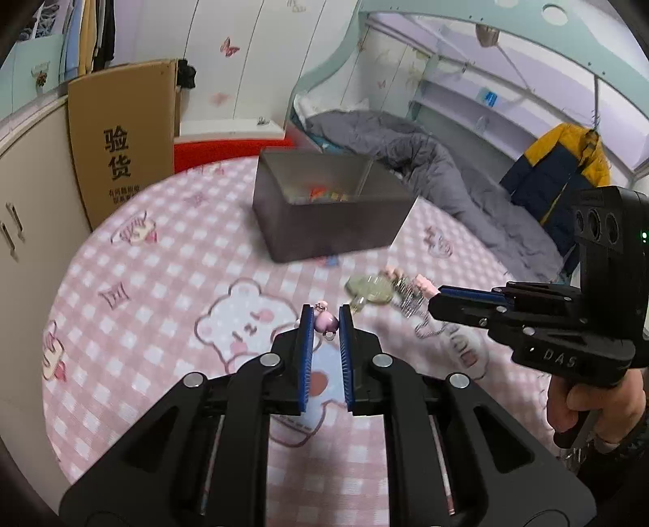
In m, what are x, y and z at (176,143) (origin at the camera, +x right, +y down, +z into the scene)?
(-0.796, -0.567, 1.067)

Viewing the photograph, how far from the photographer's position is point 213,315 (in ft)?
0.54

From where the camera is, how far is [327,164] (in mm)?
274

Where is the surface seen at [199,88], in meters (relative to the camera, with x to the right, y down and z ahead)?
(-0.783, -0.996, 1.165)

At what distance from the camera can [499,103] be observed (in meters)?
1.30

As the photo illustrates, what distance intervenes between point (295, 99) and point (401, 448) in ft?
5.91

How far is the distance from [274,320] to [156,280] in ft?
0.34

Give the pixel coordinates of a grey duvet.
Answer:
[425, 162]

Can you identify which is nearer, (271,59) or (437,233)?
(437,233)

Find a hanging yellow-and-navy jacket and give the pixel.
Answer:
(564, 178)

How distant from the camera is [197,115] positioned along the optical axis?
50.55 inches

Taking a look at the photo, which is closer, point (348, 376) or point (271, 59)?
point (348, 376)

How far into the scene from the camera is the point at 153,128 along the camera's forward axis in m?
0.68

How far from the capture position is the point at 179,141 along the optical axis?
3.527 feet

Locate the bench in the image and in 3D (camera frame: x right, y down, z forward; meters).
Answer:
(162, 284), at (-0.131, 0.027, 0.168)

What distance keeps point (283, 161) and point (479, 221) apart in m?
0.76

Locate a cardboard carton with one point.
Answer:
[122,138]

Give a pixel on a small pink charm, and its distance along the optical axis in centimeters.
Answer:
[326, 322], 12.7 centimeters

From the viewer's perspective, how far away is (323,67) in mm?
1411

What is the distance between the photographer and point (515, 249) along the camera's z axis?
2.633 feet

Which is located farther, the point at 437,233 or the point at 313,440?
the point at 437,233

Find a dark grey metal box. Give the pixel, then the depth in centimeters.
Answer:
[324,211], 19.7 centimeters

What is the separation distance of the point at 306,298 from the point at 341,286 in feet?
0.12
